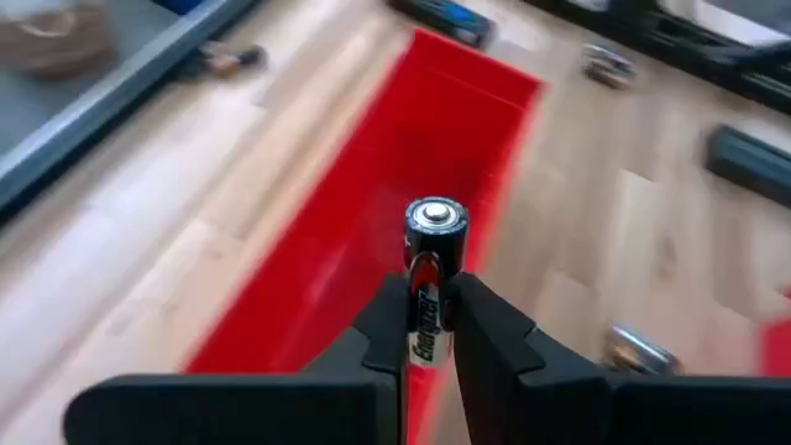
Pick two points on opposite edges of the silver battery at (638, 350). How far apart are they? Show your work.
True span ≈ 5.1 cm
Endpoints: (604, 346), (674, 356)
Span in pixels = √((674 - 604)² + (356 - 346)²) = 71 px
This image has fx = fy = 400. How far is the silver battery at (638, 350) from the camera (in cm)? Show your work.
Distance = focal length × true span / span in pixels = 400 × 5.1 / 71 = 28.7 cm
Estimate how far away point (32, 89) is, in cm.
130.6
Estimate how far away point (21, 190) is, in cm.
27.4
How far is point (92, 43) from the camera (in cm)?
128.9
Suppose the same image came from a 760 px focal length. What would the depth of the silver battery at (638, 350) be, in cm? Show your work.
Distance = focal length × true span / span in pixels = 760 × 5.1 / 71 = 54.6 cm
